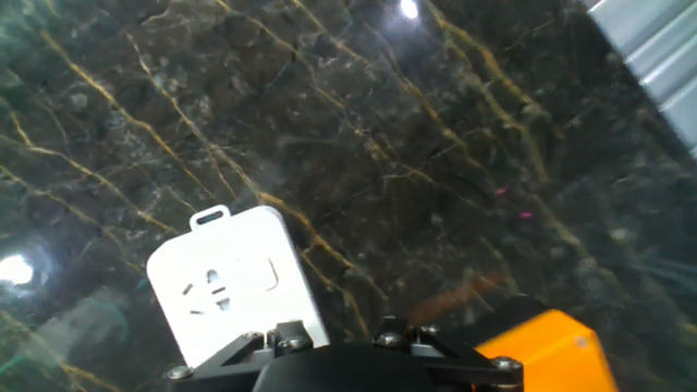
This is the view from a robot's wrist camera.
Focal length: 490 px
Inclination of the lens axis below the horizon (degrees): 81
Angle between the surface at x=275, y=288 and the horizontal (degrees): 5
